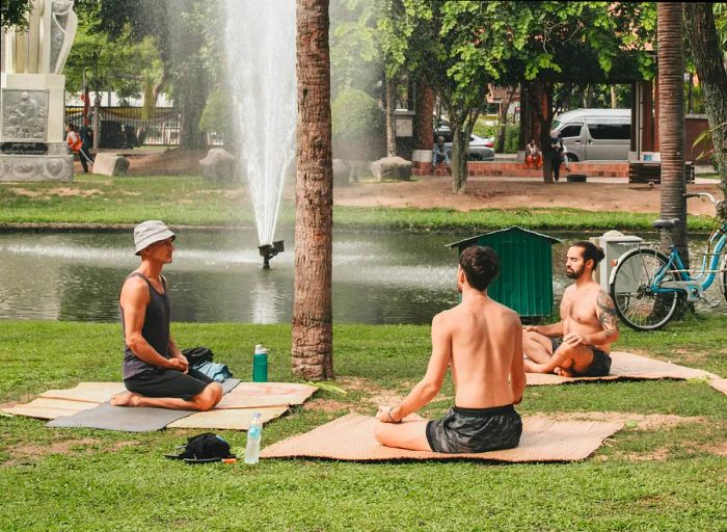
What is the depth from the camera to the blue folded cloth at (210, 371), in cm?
918.0
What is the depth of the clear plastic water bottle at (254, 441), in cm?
683.2
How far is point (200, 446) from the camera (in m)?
6.95
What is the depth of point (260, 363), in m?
9.45
